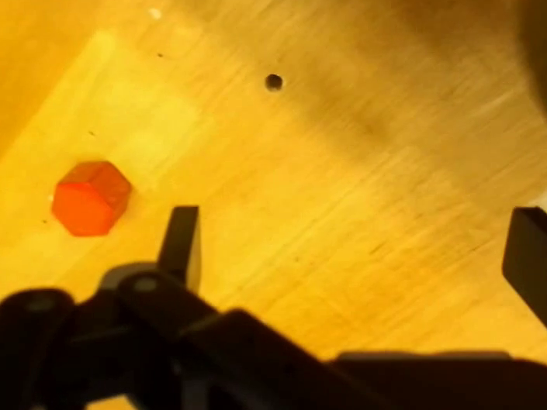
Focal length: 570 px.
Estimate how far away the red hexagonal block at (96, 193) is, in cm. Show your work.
Actual size ≈ 4.3 cm
Edge pixels: (65, 225), (119, 171)
Apparent size = √((119 − 65)² + (225 − 171)²) = 76 px
Distance = focal length × actual size ÷ apparent size = 570 × 4.3 ÷ 76 = 32.2 cm
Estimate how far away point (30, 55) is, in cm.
31.1
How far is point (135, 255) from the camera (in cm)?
36.2
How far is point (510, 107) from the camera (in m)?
0.273
